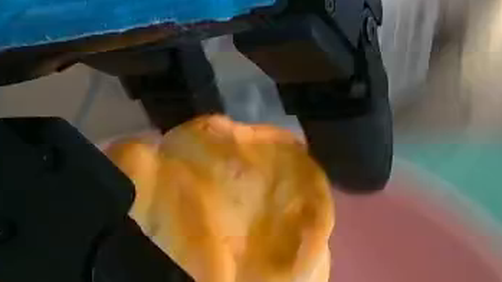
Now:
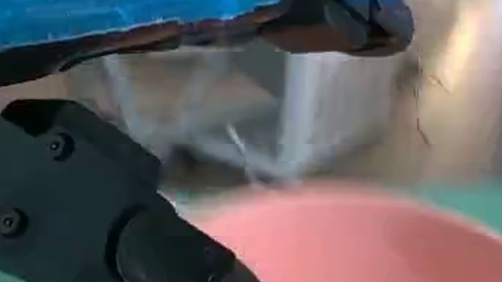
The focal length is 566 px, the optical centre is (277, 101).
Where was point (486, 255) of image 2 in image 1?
[418, 220]
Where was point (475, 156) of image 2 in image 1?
out of view
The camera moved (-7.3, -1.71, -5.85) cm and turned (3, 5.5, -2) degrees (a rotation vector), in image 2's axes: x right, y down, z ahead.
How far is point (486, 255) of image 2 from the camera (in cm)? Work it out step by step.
Match in image 1: (418, 220)
Lens distortion: small
Corrected for the turn = (418, 220) rotated by (-3, -5.5, 2) degrees = (358, 253)
Parallax in x = 358 - 486 = -128 px
Pixels from centre = 358 - 277 = 81 px
Depth = (focal length × move right - pixels from centre × move ahead) / parallax = (566 × (-7.3) - 81 × (-5.85)) / (-128) = (-4131.8 - (-473.85)) / (-128) = -3657.95 / (-128) = 28.6 cm
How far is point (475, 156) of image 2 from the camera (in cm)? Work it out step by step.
Match in image 1: out of view, so can't triangulate
Estimated depth ≈ 173.6 cm
